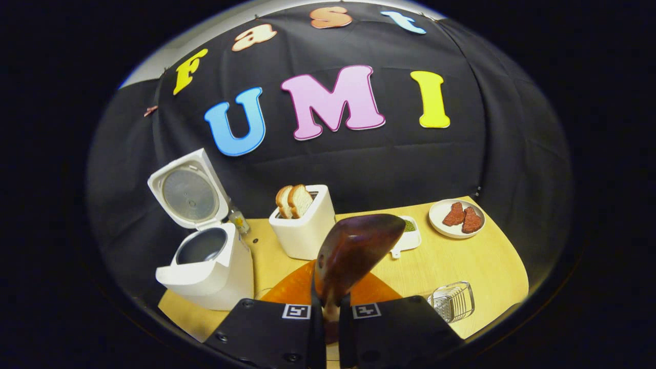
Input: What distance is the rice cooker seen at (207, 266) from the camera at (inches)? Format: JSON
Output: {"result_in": 8.0}
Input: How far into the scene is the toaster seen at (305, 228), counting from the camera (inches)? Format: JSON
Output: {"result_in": 14.3}
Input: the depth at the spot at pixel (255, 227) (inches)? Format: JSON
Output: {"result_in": 25.2}
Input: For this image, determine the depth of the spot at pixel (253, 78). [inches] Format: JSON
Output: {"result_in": 18.4}
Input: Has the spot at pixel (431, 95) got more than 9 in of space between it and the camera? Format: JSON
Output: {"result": true}
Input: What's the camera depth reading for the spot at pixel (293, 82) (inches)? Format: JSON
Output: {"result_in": 19.3}
